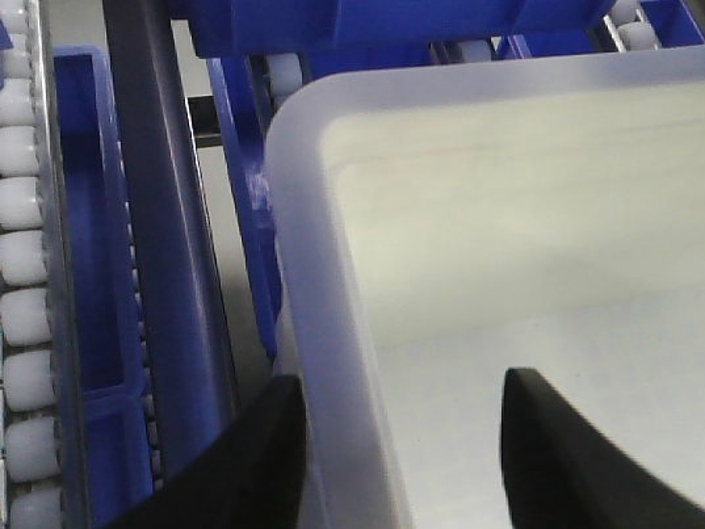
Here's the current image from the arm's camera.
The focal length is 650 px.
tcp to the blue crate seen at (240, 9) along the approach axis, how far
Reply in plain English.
0.341 m forward.
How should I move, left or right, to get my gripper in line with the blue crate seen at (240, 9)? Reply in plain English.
Looks like left.
